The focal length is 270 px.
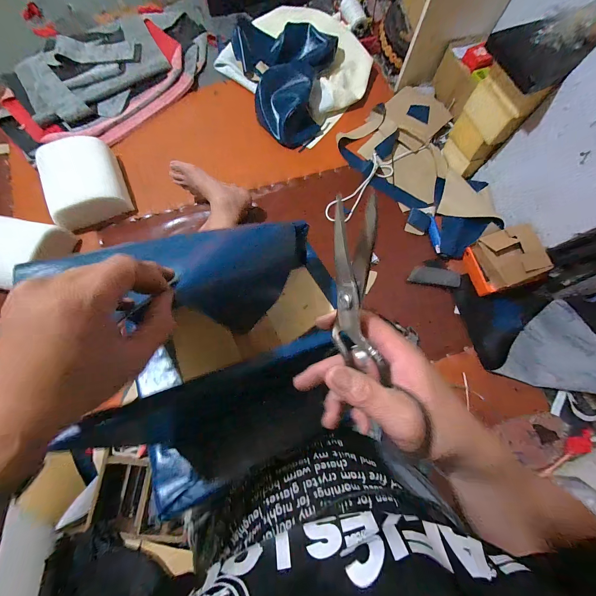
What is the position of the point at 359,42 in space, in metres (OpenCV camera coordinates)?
(0.217, -0.905, 0.941)

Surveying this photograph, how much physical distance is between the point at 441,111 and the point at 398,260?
0.56 meters

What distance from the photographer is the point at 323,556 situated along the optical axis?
0.24 meters

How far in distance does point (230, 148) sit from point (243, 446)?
2.992 ft

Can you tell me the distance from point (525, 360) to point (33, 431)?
0.96m

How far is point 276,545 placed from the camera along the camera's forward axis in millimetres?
252

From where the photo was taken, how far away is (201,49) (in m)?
0.97

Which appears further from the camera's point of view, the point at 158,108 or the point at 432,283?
the point at 158,108

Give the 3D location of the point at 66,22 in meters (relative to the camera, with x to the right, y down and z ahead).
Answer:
(-0.836, -0.997, 0.961)

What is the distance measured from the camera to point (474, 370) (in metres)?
0.72

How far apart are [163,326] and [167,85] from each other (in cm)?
112.1

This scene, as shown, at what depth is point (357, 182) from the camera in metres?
0.86

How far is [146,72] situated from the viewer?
934mm

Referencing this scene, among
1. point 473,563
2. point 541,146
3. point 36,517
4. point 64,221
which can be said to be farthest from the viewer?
point 64,221

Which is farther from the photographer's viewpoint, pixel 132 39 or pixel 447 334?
pixel 132 39

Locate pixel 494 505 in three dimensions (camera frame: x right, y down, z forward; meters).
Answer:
(0.170, 0.179, 0.230)

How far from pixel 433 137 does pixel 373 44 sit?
0.43m

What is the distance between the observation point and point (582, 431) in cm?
69.8

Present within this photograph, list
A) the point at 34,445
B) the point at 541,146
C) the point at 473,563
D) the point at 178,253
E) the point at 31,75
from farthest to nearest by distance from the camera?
the point at 31,75, the point at 541,146, the point at 178,253, the point at 473,563, the point at 34,445

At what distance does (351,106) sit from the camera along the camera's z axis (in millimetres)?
929

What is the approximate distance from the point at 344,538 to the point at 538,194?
88.1 centimetres

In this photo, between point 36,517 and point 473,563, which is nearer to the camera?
point 473,563

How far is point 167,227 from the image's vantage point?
0.82 m
